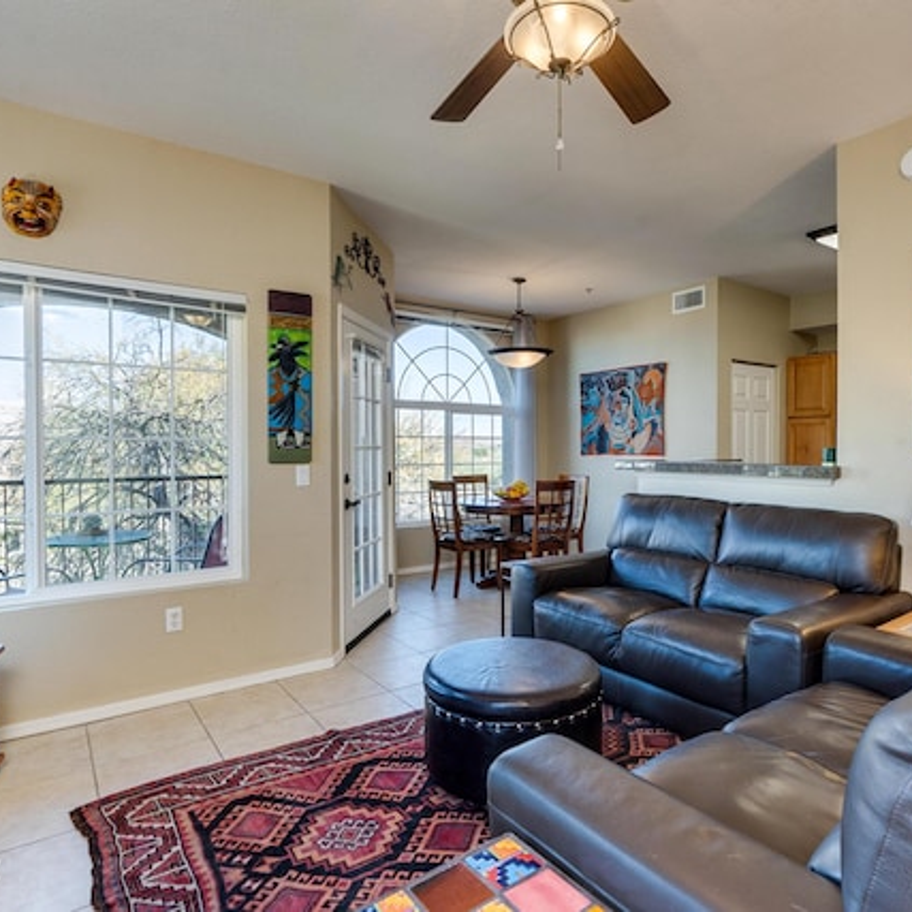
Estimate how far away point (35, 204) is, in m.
2.57
